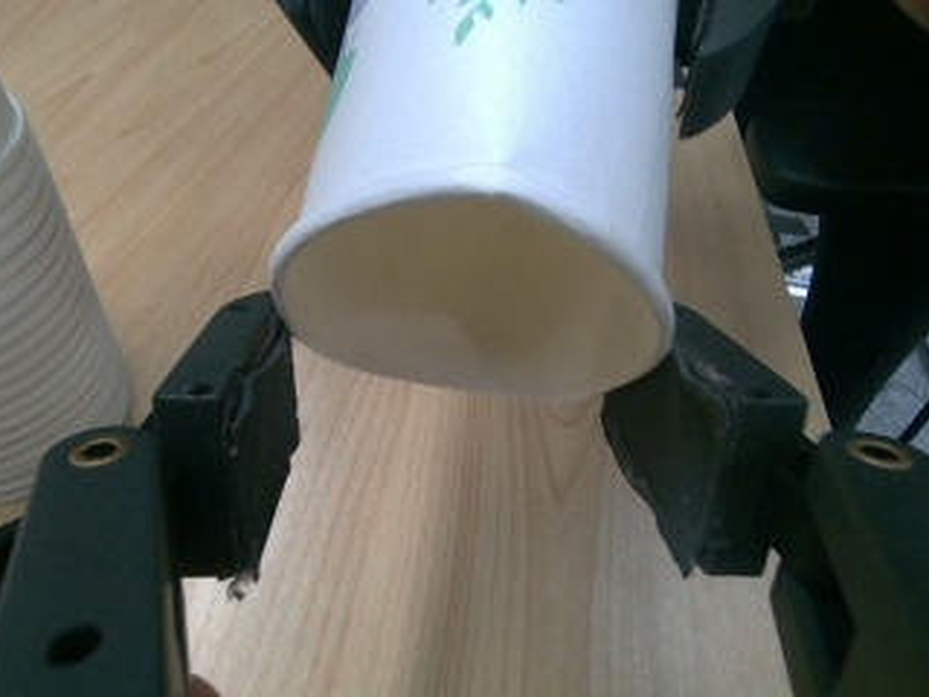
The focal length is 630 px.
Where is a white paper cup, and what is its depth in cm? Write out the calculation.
Pixel: (465, 262)
Endpoints: (306, 196), (666, 199)
Size in the image = √((666 - 306)² + (199 - 196)²) = 360 px
Real size ≈ 4.6 cm
Distance = focal length × real size / size in the image = 630 × 4.6 / 360 = 8.1 cm
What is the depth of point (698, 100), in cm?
8.3
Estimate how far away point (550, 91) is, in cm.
7.4
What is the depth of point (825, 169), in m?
0.329
